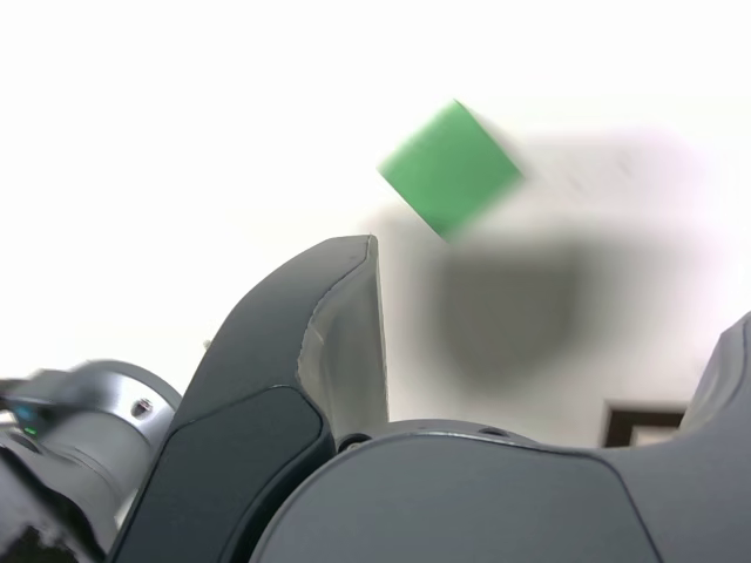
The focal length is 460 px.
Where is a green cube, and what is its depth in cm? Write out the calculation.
Position in the image: (450, 170)
Opposite edges: (412, 206), (490, 137)
Size in pixels = √((490 − 412)² + (206 − 137)²) = 104 px
True size ≈ 3.9 cm
Depth = focal length × true size ÷ size in pixels = 460 × 3.9 ÷ 104 = 17.2 cm
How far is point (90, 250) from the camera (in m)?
0.264
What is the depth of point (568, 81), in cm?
19.4
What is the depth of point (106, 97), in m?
0.226
